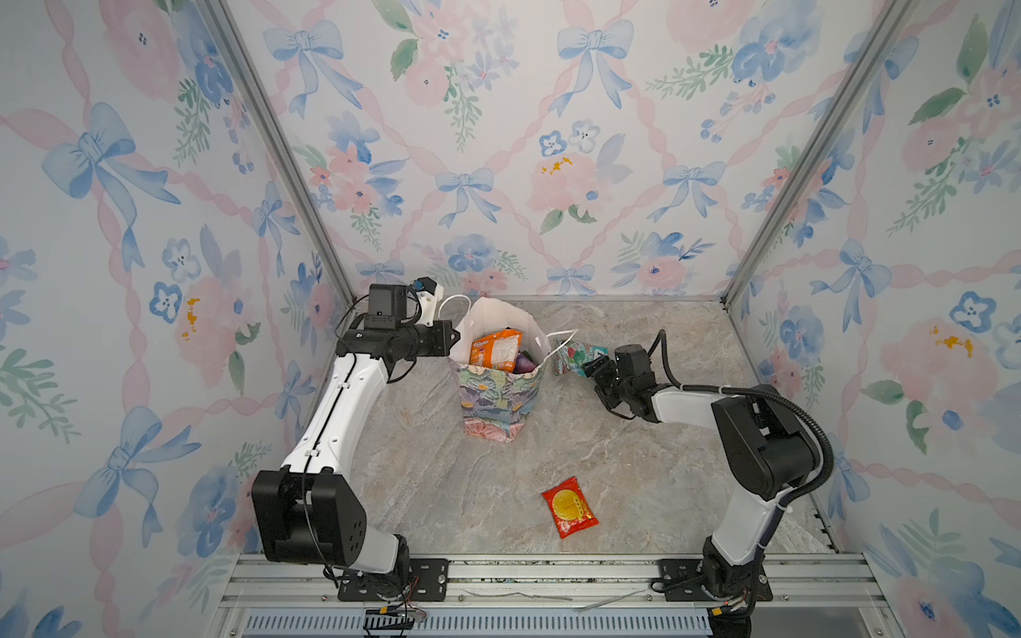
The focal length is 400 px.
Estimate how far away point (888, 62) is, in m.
0.741
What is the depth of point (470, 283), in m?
1.232
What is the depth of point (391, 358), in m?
0.589
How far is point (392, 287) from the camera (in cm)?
62.7
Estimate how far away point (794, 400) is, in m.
0.991
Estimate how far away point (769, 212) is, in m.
1.033
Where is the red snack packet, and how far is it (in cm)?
(571, 512), 82.5 cm
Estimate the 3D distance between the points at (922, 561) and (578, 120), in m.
1.039
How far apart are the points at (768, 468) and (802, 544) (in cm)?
47.4
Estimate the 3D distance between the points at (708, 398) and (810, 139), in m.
0.715
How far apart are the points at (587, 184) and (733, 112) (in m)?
0.336
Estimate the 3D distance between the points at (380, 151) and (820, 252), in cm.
103.6
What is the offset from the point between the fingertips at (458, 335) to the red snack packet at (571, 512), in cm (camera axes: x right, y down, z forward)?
23.4, 36.8, 0.0
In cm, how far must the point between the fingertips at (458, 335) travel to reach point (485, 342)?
9.3
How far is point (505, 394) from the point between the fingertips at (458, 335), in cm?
15.8
